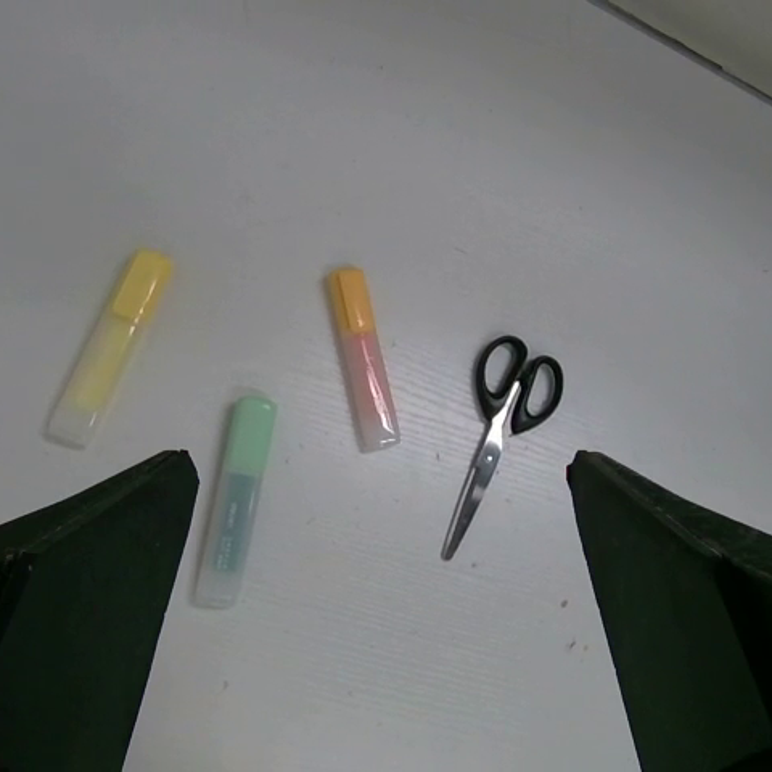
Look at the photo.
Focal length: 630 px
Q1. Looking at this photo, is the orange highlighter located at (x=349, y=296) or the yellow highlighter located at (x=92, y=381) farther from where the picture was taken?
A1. The orange highlighter.

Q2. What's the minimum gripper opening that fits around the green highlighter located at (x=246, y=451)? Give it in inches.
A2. 0.8 inches.

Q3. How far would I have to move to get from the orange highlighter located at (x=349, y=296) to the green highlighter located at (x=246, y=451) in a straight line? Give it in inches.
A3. 4.6 inches.

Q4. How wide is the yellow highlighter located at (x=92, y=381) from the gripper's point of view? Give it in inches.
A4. 0.9 inches.

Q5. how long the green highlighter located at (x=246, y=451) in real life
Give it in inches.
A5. 4.7 inches.

